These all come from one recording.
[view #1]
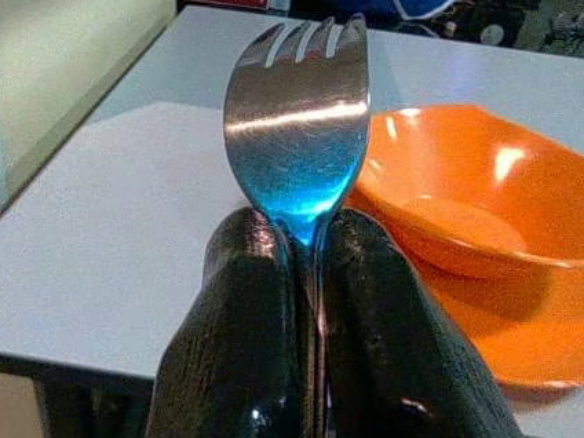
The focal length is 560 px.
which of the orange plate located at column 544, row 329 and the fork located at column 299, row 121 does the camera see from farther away the orange plate
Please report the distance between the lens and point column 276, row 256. 8.3 cm
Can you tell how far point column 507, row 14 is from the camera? 108.2 cm
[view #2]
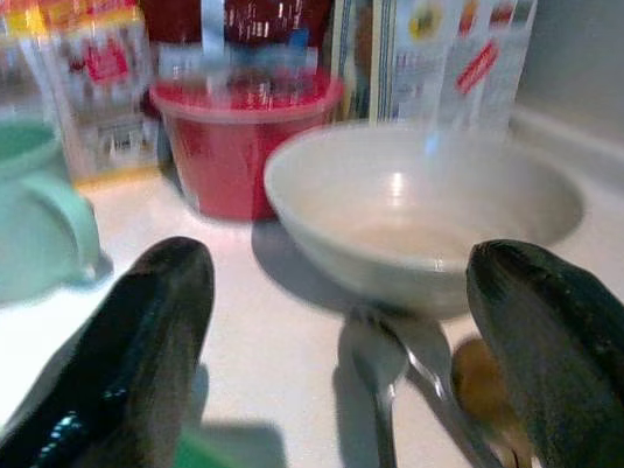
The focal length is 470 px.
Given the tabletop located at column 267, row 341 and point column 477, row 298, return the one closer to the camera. point column 477, row 298
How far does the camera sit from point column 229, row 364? 20.6 cm
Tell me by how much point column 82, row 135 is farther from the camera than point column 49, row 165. 10.0 cm
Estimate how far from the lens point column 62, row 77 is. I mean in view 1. 47.1 cm
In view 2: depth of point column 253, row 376 20.1 cm
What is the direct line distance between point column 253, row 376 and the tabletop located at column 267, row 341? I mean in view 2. 2.1 cm
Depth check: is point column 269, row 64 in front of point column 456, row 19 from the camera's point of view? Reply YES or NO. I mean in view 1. YES
